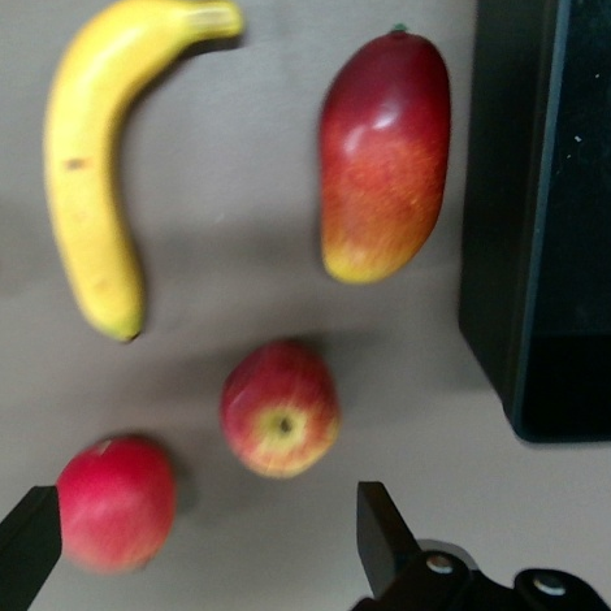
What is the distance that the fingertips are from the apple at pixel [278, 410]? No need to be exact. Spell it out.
Four inches.
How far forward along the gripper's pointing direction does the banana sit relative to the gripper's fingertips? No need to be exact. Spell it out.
Four inches.
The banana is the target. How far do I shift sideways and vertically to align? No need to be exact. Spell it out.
Left two inches, up seven inches.
